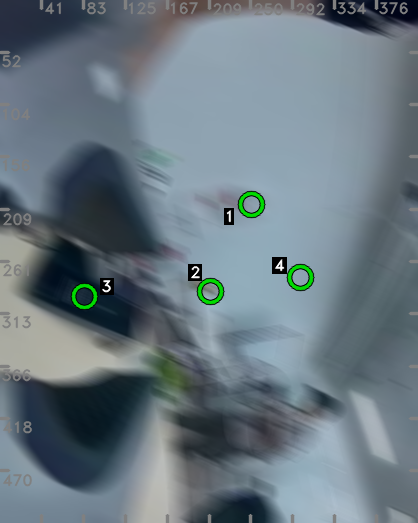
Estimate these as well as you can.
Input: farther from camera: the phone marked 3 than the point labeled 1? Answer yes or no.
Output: No
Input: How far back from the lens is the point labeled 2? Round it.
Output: It's about 1.4 m away.
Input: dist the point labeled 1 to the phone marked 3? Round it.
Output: 1.5 m
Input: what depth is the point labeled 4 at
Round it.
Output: Roughly 2.3 m from the viewpoint.
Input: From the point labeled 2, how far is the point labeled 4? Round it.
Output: Around 1.5 m.
